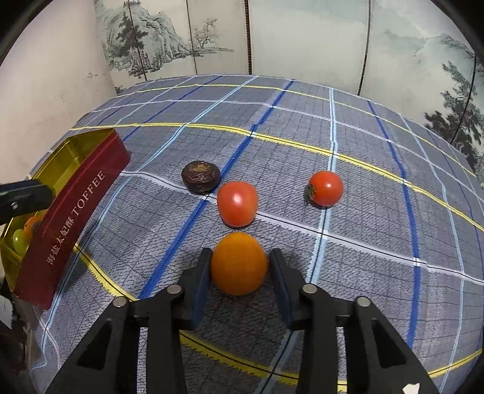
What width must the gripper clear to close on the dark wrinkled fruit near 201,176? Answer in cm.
The dark wrinkled fruit near 201,176: about 3.6 cm.
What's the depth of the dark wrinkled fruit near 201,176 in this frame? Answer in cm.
Roughly 15.4 cm.
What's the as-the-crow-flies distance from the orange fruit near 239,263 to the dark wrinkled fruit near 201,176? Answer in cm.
Around 8.8 cm, point to point.
